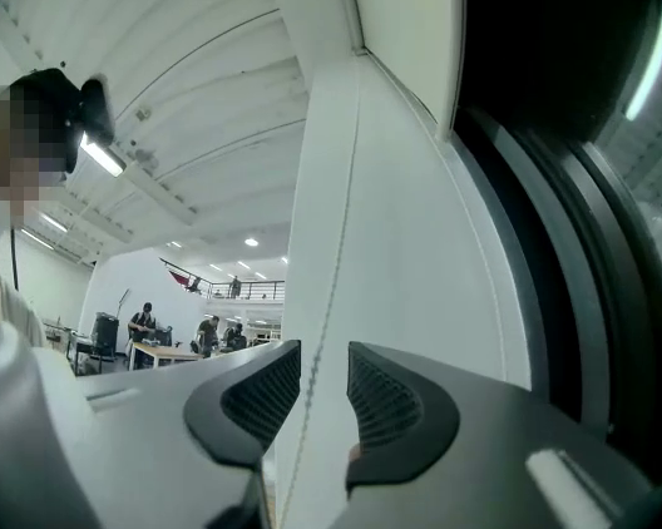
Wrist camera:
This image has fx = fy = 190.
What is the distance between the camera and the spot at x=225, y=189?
Approximately 63.1 inches.

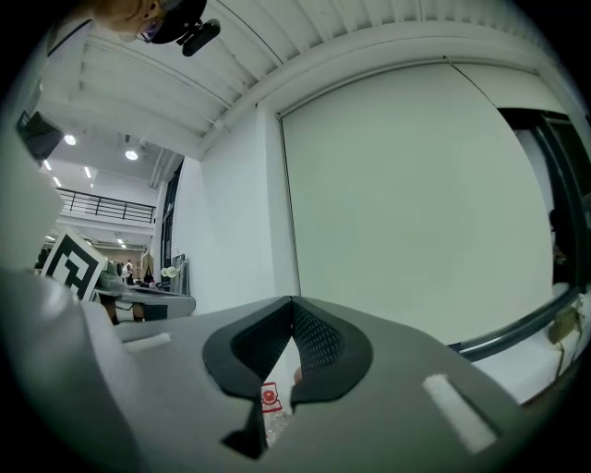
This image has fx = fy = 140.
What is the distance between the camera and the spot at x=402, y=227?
Approximately 21.0 inches.

